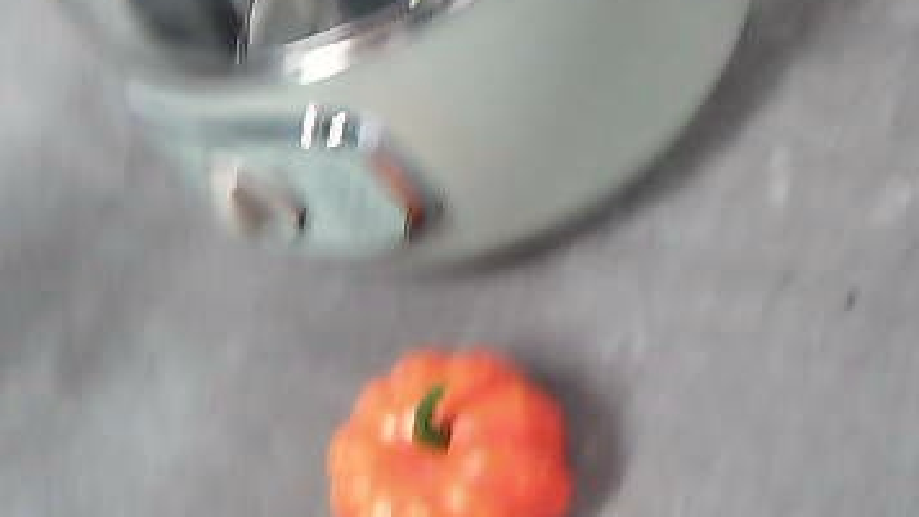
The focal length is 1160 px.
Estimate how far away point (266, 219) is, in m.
0.411
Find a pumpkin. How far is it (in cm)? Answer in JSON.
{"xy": [451, 464], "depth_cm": 37.6}
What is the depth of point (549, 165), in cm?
39.9
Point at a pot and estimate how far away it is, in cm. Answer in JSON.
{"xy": [436, 16], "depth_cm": 34.0}
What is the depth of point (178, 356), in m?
0.514
